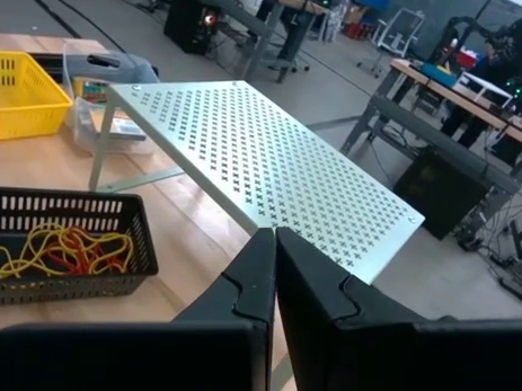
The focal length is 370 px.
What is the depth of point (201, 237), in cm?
48.5
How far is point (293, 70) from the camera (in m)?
4.308
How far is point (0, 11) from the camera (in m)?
2.650
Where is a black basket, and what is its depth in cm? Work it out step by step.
Location: (9, 210)
Edge pixels: (58, 190), (58, 299)
Size in pixels = 299 - 190 = 109 px
Physical size ~ 10.9 cm
Distance = focal length * physical size / size in pixels = 370 * 10.9 / 109 = 37.0 cm
